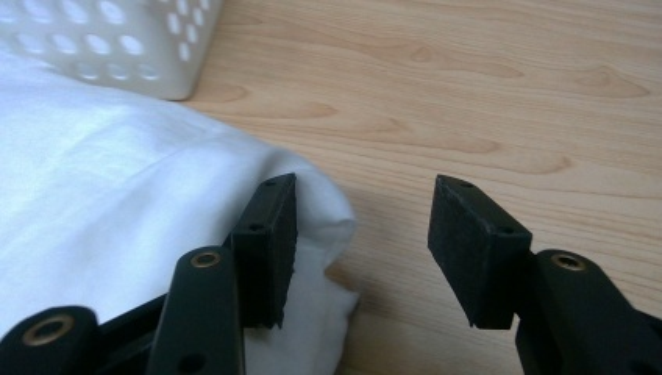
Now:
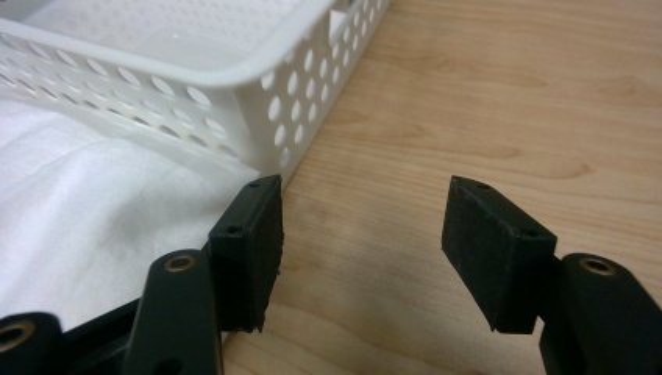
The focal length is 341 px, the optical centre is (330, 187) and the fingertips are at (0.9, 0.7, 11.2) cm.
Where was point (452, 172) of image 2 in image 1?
[431, 169]
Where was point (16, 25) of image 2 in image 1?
out of view
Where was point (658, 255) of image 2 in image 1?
[642, 252]
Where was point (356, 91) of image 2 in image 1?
[325, 82]
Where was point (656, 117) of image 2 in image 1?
[631, 108]
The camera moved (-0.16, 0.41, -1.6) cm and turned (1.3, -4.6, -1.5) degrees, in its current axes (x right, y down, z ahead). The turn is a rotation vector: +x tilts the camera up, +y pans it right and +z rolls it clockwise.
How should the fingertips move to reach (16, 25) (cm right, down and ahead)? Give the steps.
Match in image 1: out of view, so can't triangulate
Estimated depth ≈ 12.2 cm
Right of the camera = (x − centre x) × depth / focal length = (16 − 330) × 12.2 / 341 = -11.2 cm
Down from the camera = (y − centre y) × depth / focal length = (25 − 187) × 12.2 / 341 = -5.8 cm
From the fingertips = (right, down, depth) − fingertips = (-11.2, -5.8, 12.2) − (0.9, 0.7, 11.2) = (-12.1, -6.5, 1.0) cm
If I closed now, would that point be between the fingertips? no
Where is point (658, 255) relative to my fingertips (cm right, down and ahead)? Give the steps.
Match in image 1: (642, 252)
Lens distortion: small
Corrected for the turn = (642, 252) rotated by (-1.3, 4.6, 1.5) degrees = (696, 275)
Disparity in x = 696 − 658 = 38 px
Pixels from centre = 696 − 330 = 366 px
Depth = (focal length × move right − pixels from centre × move ahead) / disparity = (341 × (-0.16) − 366 × (-1.6)) / 38 = (-54.56 − (-585.6)) / 38 = 531.04 / 38 = 14.0 cm
Right of the camera = (x − centre x) × depth / focal length = (658 − 330) × 14.0 / 341 = 13.5 cm
Down from the camera = (y − centre y) × depth / focal length = (255 − 187) × 14.0 / 341 = 2.8 cm
From the fingertips = (right, down, depth) − fingertips = (13.5, 2.8, 14.0) − (0.9, 0.7, 11.2) = (12.6, 2.1, 2.8) cm
If I closed now, would that point be between the fingertips? no
